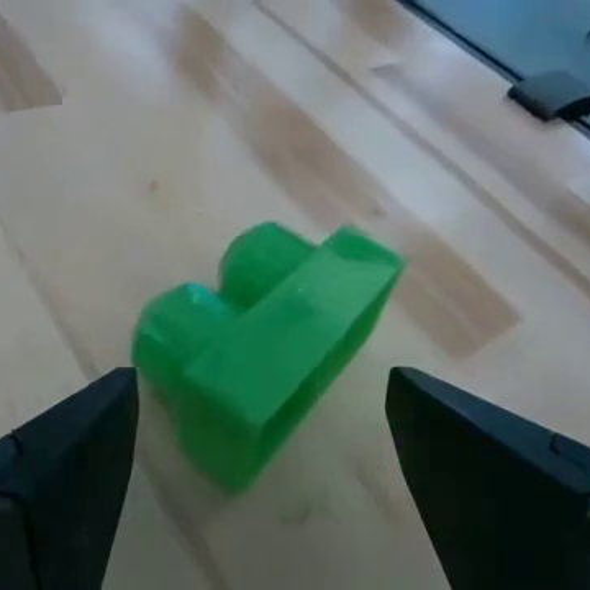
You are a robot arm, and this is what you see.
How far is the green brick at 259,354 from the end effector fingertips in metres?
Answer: The separation between the fingertips and the green brick at 259,354 measures 0.010 m.
